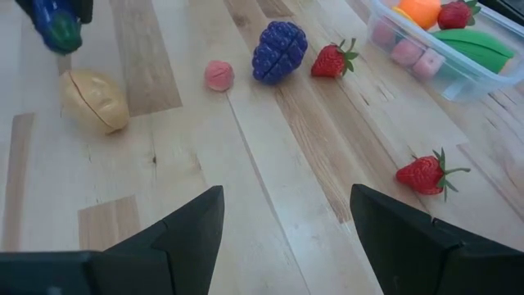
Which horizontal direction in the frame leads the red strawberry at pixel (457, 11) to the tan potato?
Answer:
Left.
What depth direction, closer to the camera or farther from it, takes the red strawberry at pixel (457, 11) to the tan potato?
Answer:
Closer.
